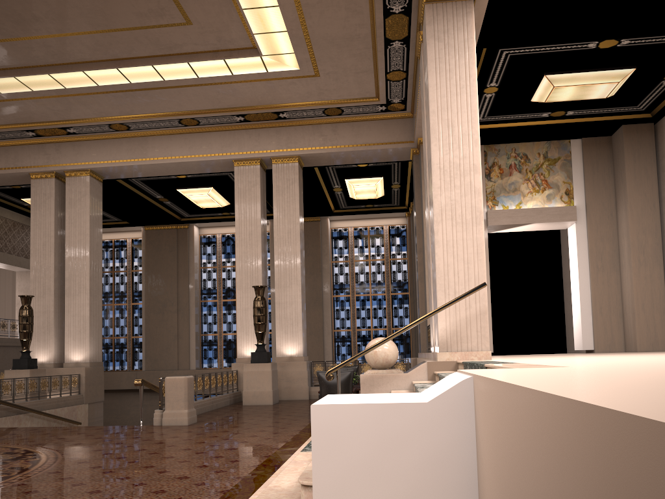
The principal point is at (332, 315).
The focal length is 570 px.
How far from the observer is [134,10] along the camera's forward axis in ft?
34.1

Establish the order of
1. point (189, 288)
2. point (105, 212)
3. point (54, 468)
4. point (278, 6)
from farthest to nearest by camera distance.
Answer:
point (189, 288) → point (105, 212) → point (278, 6) → point (54, 468)

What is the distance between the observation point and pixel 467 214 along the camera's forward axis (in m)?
8.11

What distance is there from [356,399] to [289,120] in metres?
12.7

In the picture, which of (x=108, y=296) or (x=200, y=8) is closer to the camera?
(x=200, y=8)

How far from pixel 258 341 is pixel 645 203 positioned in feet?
31.6

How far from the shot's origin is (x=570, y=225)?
14.6 m

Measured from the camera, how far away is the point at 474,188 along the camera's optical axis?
8.13 metres

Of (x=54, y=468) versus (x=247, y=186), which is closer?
(x=54, y=468)

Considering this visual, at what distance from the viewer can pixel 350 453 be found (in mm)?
3256

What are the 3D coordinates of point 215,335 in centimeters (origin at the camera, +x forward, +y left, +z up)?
(2258, 463, -80)

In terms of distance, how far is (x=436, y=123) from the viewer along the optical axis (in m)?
8.25

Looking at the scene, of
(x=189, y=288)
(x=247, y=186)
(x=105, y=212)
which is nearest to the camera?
(x=247, y=186)

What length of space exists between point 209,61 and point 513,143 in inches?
303

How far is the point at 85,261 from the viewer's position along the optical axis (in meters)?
15.5

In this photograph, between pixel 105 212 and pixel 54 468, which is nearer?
pixel 54 468

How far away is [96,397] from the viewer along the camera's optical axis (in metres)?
15.6

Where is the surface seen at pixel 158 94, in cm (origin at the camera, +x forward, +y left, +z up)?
(1343, 409, 518)

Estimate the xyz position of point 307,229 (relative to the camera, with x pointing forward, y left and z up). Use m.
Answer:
(21.80, 0.95, 3.26)

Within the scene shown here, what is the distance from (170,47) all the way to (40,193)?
665 centimetres

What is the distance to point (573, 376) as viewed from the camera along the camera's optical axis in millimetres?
2573

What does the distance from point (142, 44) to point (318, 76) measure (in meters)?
3.74

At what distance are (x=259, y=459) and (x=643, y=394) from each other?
5.11 meters
